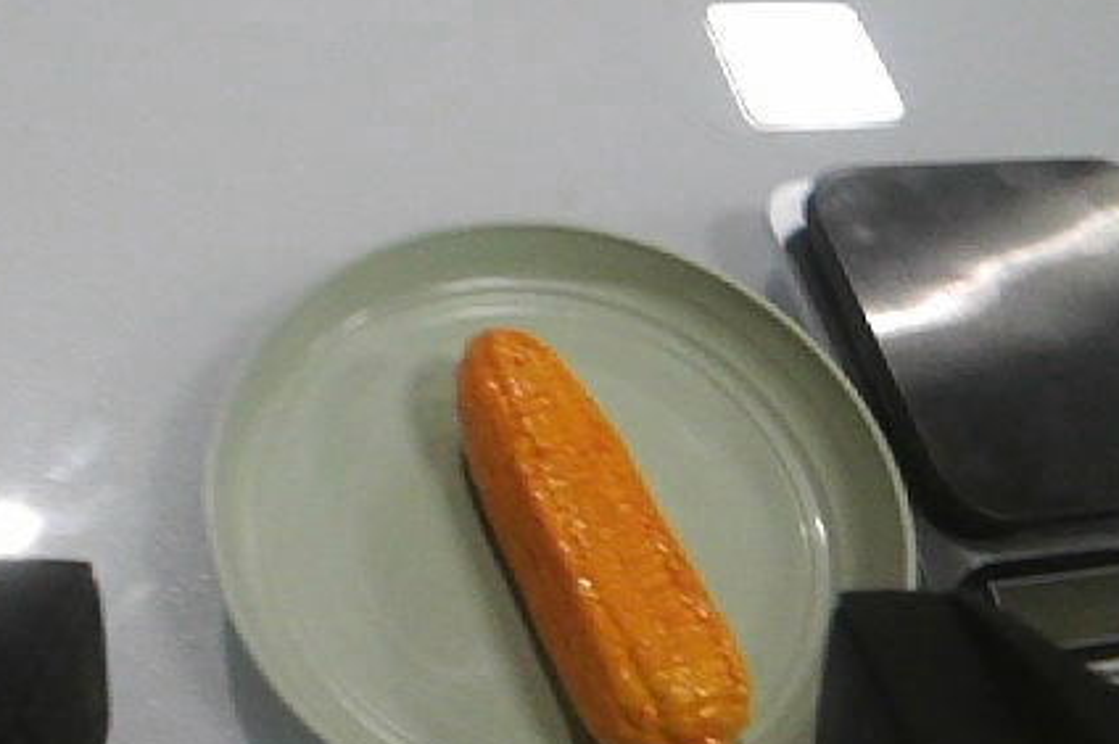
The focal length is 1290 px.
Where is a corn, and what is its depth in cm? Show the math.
Location: (639, 645)
Edge pixels: (520, 593), (660, 513)
Apparent span = sqrt((660 - 520)**2 + (593 - 513)**2) = 161 px
True span ~ 4.2 cm
Distance = focal length * true span / apparent span = 1290 * 4.2 / 161 = 33.7 cm
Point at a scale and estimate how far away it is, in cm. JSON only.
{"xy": [1101, 447], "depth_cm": 38.3}
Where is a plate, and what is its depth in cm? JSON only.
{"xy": [370, 600], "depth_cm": 34.7}
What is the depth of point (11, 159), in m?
0.432
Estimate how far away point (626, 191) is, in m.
0.469
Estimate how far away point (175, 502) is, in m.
0.364
